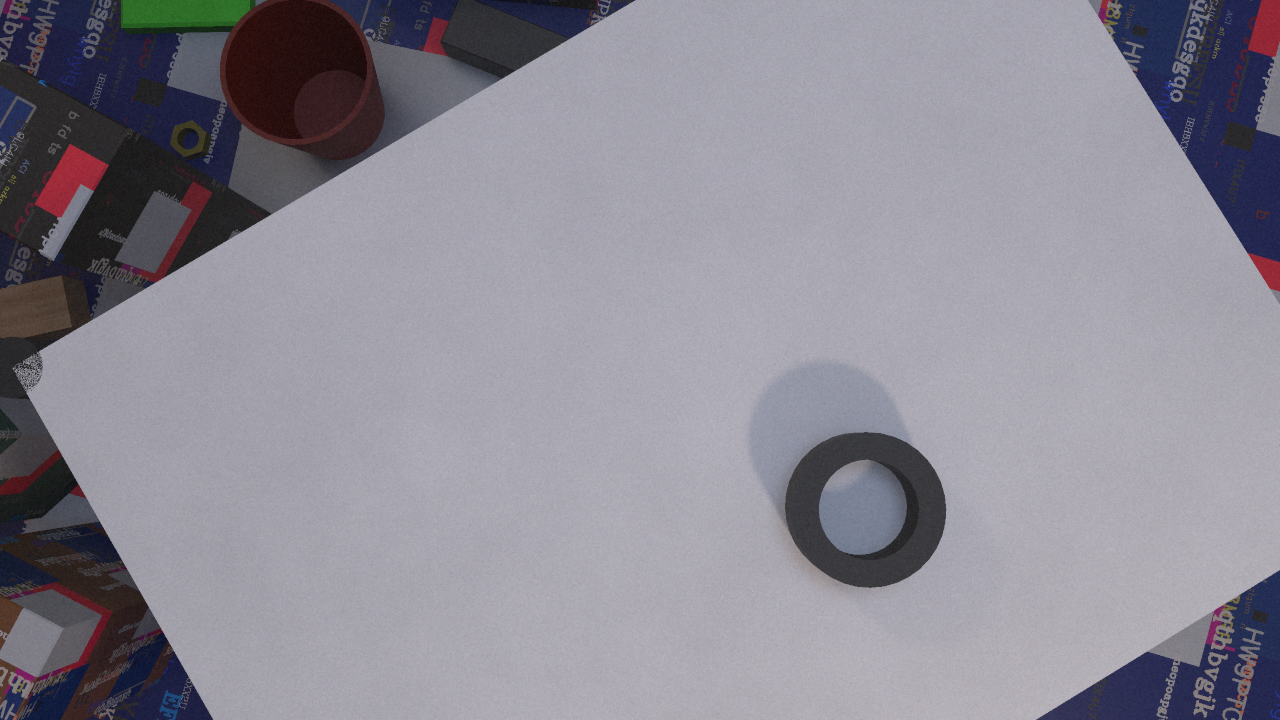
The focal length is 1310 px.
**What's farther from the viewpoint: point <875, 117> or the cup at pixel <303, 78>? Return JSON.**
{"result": "cup at pixel <303, 78>"}

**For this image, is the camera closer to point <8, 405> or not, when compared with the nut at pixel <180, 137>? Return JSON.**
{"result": true}

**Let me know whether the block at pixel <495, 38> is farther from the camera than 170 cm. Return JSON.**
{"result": false}

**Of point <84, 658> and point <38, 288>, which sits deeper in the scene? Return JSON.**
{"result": "point <38, 288>"}

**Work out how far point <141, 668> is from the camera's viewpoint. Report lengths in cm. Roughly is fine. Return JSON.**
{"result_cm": 71}

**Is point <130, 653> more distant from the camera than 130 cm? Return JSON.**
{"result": false}

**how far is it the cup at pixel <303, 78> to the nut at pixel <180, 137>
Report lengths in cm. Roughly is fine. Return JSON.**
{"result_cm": 8}

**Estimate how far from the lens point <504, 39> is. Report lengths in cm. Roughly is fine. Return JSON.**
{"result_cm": 75}

